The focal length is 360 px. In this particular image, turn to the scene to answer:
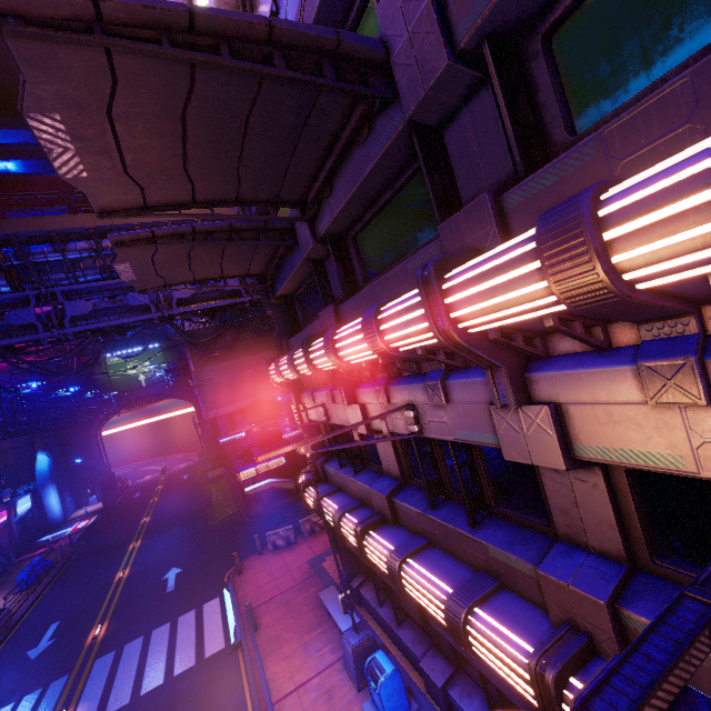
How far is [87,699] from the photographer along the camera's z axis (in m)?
12.5

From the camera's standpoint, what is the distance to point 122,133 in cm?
491

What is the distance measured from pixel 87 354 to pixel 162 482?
20633 mm

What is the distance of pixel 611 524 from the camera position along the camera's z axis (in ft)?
13.7

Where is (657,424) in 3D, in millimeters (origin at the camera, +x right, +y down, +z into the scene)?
(2658, 612, 3133)

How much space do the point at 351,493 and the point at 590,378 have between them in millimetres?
8754

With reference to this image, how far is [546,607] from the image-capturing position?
4.87 meters

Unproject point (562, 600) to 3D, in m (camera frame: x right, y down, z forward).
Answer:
(2.57, 3.03, 4.40)

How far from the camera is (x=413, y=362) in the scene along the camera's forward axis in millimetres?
6293

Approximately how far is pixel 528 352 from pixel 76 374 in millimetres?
22142

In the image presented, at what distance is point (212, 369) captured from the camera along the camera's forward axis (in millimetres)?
23922

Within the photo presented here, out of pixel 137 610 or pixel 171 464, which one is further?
pixel 171 464

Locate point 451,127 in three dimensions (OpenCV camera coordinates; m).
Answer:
(1.29, -3.07, 4.78)

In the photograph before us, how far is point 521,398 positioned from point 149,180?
6.74 meters

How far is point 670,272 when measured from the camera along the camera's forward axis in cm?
224

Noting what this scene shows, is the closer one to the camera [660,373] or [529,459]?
[660,373]

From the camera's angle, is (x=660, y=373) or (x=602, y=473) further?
(x=602, y=473)

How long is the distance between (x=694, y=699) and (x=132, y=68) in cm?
624

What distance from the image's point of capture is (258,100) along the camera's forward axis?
5.01 meters

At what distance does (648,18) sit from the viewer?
3061mm

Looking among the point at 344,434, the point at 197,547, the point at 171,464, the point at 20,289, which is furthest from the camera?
the point at 171,464

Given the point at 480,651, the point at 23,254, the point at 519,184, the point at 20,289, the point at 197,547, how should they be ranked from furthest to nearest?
1. the point at 197,547
2. the point at 20,289
3. the point at 23,254
4. the point at 480,651
5. the point at 519,184

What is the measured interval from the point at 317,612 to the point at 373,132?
15.3m
